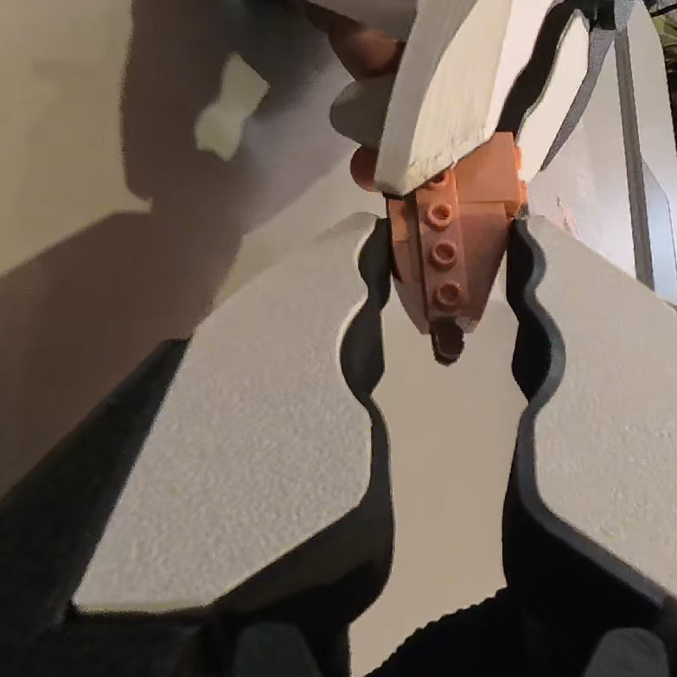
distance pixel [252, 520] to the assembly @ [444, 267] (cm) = 7
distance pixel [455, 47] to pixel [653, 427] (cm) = 8
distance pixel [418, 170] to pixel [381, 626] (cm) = 14
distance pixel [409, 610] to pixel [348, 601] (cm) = 16
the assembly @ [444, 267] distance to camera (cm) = 13
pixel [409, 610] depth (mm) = 224
